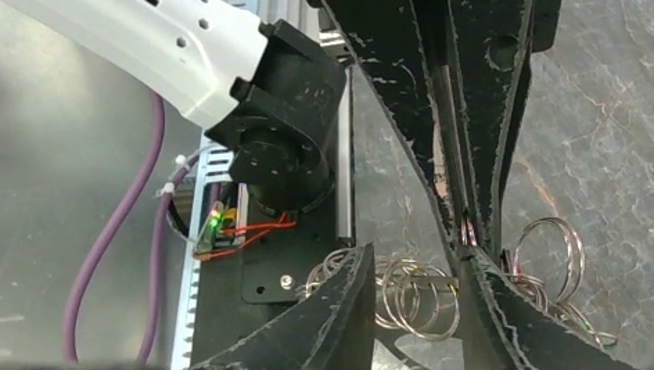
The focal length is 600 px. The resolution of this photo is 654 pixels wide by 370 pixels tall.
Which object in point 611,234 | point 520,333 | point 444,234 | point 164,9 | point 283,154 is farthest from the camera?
point 611,234

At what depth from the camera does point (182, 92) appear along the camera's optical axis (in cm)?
36.1

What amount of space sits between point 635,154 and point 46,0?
1.385 feet

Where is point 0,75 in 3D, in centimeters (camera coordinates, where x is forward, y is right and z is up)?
(61.1, -29.9, 10.2)

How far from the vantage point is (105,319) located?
1.526 ft

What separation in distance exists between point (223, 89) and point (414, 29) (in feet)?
0.766

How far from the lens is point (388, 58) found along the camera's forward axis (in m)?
0.143

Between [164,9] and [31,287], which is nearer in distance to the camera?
[164,9]

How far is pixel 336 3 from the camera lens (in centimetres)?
13.1

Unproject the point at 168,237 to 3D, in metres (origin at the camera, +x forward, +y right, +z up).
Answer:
(0.492, -0.121, -0.041)

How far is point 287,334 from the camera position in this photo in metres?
0.092

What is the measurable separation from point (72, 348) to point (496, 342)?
42.8cm

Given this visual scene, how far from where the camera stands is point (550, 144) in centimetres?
48.1

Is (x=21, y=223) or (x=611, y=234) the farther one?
(x=21, y=223)

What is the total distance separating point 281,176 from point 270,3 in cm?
27.3

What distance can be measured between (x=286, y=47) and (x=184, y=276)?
198 millimetres

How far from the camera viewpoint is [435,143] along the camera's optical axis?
15.6 centimetres

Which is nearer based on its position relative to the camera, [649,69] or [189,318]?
[189,318]

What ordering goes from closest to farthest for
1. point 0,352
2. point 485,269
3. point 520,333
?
point 520,333, point 485,269, point 0,352

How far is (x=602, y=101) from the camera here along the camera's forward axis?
49.4cm

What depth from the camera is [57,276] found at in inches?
19.35

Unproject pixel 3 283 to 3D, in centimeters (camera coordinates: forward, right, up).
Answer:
(49.5, -24.1, -7.5)
